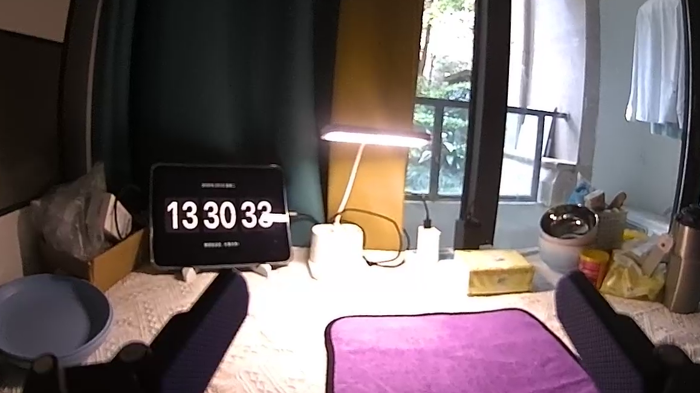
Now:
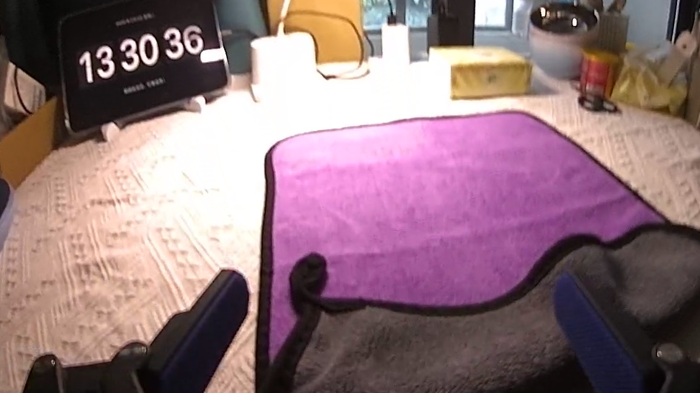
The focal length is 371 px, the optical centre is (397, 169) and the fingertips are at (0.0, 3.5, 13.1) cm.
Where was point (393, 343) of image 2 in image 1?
out of view
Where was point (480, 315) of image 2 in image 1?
out of view
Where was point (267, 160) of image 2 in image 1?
[326, 333]
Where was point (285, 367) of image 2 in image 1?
out of view
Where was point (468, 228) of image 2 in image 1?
out of view
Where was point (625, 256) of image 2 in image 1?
out of view
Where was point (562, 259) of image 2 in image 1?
out of view
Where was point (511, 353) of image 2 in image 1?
out of view
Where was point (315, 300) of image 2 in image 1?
out of view
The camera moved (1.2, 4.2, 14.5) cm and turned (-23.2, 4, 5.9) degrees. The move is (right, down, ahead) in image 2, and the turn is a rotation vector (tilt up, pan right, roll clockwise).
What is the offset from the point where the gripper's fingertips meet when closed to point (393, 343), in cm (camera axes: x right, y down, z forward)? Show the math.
In image 1: out of view, so can't triangulate
Estimated depth ≈ 15.6 cm
Right of the camera ≈ -0.2 cm
Down from the camera ≈ 7.9 cm
Offset = (right, down, depth) - fingertips = (-0.2, 7.9, 15.6) - (0.0, 3.5, 13.1) = (-0.2, 4.4, 2.5) cm
Is that point where the fingertips would close? no
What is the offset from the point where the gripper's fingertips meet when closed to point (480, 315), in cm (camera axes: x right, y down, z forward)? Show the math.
In image 1: out of view, so can't triangulate
Estimated depth ≈ 17.2 cm
Right of the camera ≈ 4.1 cm
Down from the camera ≈ 7.3 cm
Offset = (right, down, depth) - fingertips = (4.1, 7.3, 17.2) - (0.0, 3.5, 13.1) = (4.1, 3.8, 4.1) cm
Is that point where the fingertips would close? no
